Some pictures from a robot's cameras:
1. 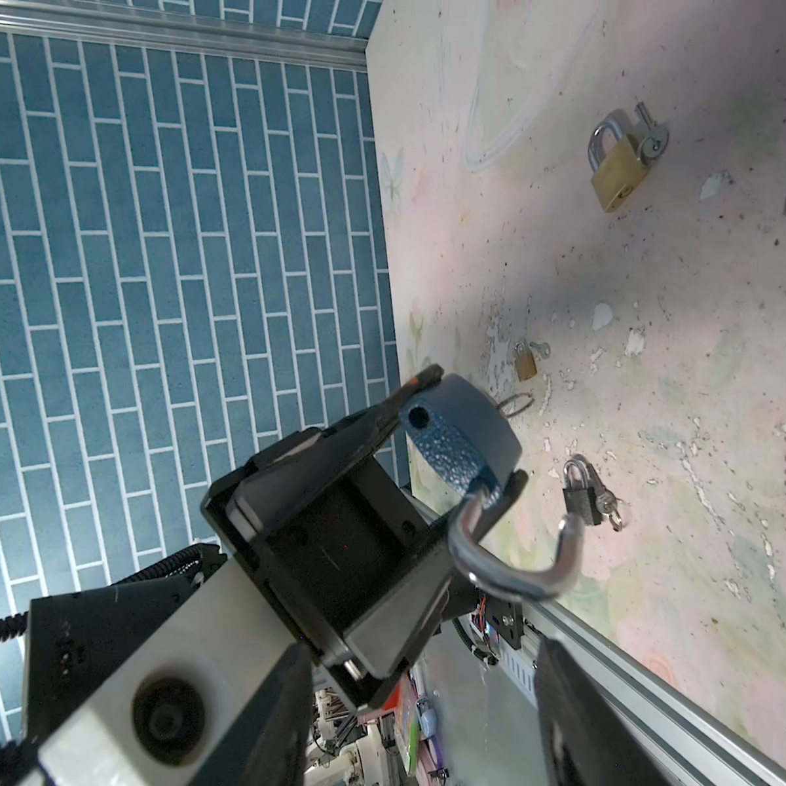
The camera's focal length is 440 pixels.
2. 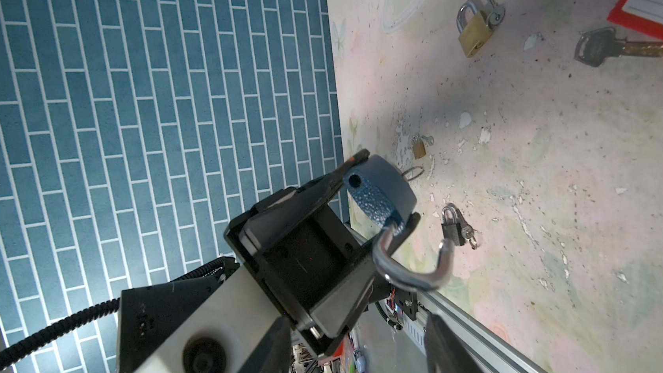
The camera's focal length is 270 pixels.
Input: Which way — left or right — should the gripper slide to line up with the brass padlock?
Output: right
